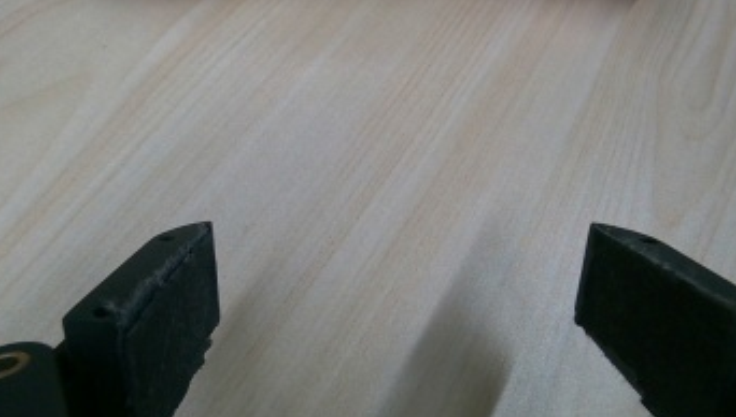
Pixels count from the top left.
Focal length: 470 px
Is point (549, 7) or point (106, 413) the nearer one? point (106, 413)
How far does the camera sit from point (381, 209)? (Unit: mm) 130
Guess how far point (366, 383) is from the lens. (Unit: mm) 110
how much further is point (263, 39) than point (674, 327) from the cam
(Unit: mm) 78
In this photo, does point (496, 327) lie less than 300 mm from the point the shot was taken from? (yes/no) Yes
